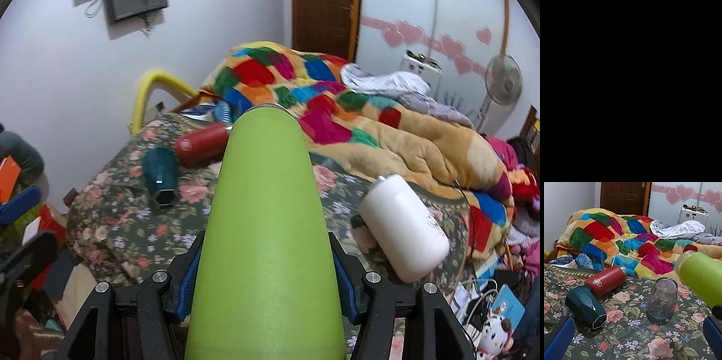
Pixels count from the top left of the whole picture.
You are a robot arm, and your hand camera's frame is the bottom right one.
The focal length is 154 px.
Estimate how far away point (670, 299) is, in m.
0.344
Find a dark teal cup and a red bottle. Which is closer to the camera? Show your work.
Dark teal cup: at (586, 308), depth ≈ 30.9 cm
Red bottle: at (605, 281), depth ≈ 40.0 cm
Comparison: 30.9 < 40.0
Closer: dark teal cup
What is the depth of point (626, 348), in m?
0.299
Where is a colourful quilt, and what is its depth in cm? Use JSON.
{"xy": [628, 242], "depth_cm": 93.7}
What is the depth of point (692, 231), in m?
1.026
